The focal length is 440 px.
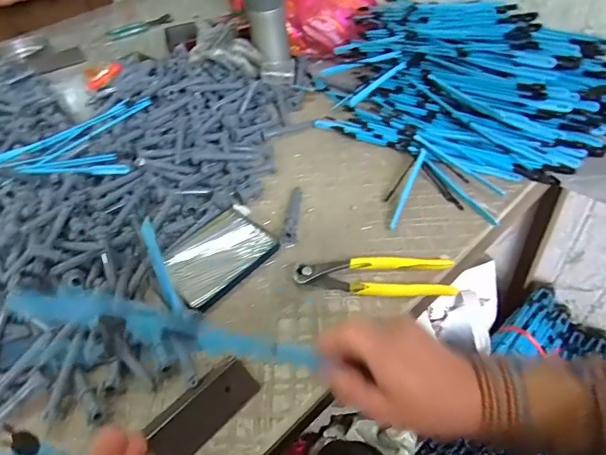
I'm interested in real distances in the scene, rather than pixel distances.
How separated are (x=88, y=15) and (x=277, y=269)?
1167 mm

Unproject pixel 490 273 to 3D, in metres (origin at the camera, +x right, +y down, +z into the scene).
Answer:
(0.332, 0.082, 0.787)

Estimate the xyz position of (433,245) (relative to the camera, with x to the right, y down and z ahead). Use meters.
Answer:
(0.147, 0.020, 0.501)

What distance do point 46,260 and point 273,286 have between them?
251mm

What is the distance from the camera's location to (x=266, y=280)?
49.0 centimetres

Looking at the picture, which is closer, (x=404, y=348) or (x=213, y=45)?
(x=404, y=348)

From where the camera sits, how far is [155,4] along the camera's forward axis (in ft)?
3.931

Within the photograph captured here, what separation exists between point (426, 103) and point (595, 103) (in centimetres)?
20.3

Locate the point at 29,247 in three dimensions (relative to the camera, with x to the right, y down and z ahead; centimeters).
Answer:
(-30.6, 2.2, 48.2)

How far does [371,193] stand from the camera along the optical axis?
0.579m

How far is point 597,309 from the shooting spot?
2.774 feet

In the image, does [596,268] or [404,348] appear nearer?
[404,348]

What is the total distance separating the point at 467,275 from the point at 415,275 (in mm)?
375

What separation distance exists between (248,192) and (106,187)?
19.3cm

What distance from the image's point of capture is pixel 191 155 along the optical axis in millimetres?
605

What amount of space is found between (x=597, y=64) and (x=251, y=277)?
1.656 feet

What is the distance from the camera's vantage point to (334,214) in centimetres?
55.2

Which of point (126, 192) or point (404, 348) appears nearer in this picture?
point (404, 348)

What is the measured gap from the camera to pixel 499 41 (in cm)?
57.8

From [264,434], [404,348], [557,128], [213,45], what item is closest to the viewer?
[404,348]

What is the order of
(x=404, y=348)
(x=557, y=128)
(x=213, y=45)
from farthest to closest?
1. (x=213, y=45)
2. (x=557, y=128)
3. (x=404, y=348)

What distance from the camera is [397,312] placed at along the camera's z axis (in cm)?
45.0

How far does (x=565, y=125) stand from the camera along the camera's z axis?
0.540m
